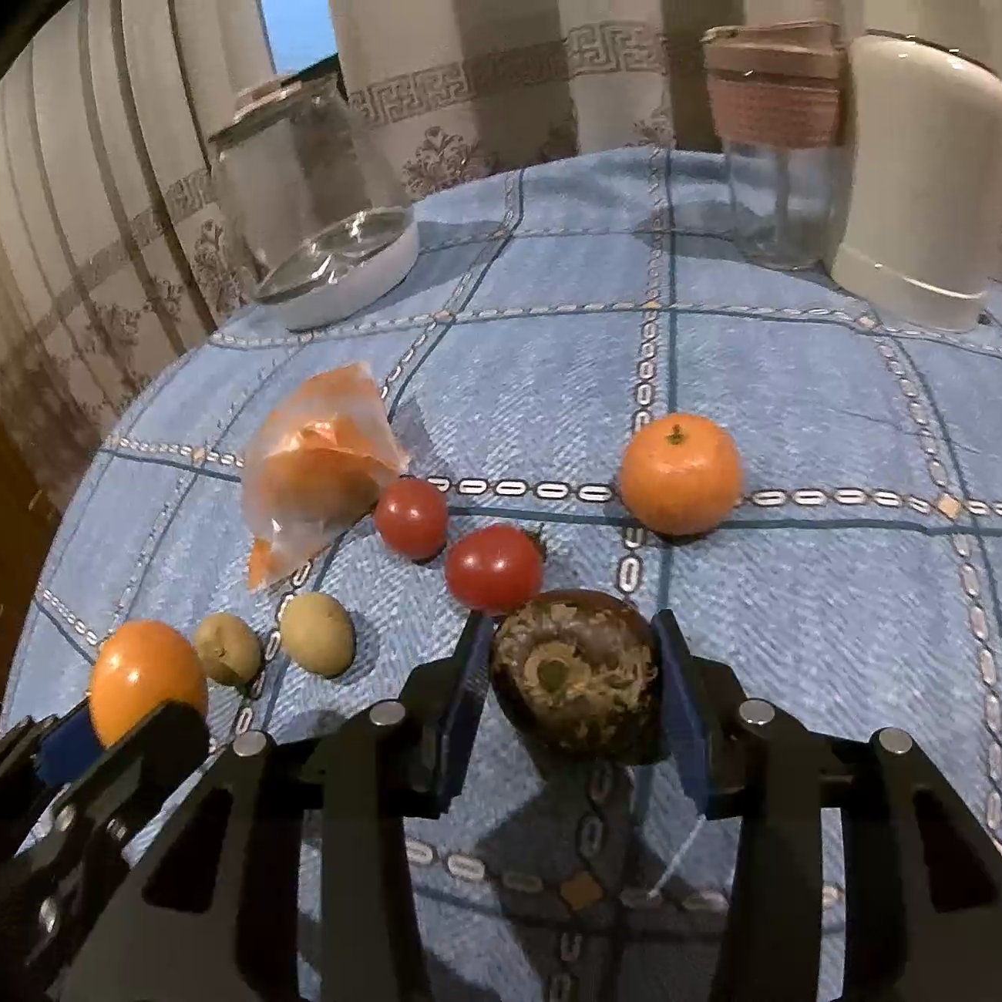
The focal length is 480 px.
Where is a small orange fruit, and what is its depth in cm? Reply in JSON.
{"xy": [681, 478], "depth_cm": 13.8}
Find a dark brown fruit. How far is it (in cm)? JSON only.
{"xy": [574, 669], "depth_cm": 10.0}
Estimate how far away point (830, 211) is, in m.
0.235
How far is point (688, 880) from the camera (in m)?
0.091
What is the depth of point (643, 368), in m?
0.206
